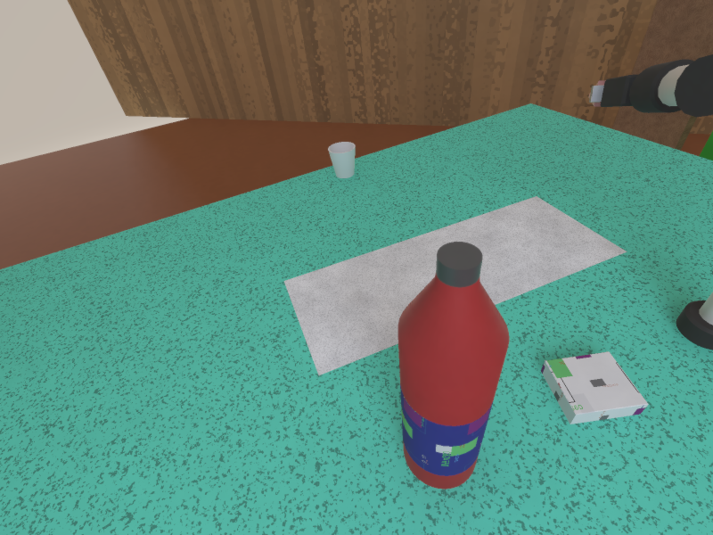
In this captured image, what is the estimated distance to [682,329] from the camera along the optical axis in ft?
1.744

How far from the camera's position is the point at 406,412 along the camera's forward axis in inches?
13.93

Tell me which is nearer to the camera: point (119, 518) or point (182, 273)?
point (119, 518)

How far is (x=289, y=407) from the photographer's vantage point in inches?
20.27

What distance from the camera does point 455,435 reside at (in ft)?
1.082

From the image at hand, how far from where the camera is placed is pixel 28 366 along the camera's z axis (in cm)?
62.0

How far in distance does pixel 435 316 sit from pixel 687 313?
492mm

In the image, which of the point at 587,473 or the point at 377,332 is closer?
the point at 587,473

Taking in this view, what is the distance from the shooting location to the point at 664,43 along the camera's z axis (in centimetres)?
184.2

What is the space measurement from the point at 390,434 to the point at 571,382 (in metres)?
0.242

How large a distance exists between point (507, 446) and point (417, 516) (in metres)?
0.137

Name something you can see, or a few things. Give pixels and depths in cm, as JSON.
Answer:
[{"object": "box", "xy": [592, 388], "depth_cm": 46.4}, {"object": "bottle", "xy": [449, 368], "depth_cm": 26.7}, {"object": "cup", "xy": [343, 159], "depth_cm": 96.2}]

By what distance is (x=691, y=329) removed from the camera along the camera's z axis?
20.36 inches

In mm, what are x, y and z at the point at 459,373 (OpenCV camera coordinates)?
(75, 77, 267)

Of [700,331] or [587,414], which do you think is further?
[700,331]

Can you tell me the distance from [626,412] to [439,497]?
0.255m

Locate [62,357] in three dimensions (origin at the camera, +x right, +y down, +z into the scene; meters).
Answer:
(-0.503, 0.153, 0.629)

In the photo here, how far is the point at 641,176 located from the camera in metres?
0.863
